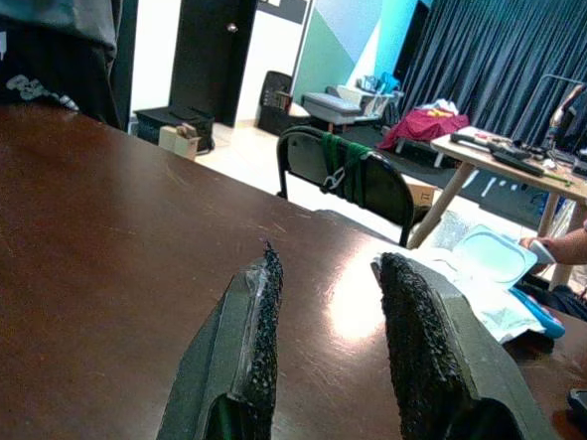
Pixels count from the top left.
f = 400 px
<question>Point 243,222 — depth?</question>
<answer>492 millimetres</answer>
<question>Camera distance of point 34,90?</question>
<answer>698 millimetres</answer>
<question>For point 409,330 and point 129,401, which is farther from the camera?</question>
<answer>Point 129,401</answer>
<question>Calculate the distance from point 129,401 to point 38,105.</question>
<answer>650 millimetres</answer>
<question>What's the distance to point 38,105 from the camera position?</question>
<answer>698 millimetres</answer>
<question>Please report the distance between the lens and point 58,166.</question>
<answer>511 millimetres</answer>
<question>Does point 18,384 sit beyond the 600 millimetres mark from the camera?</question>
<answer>No</answer>
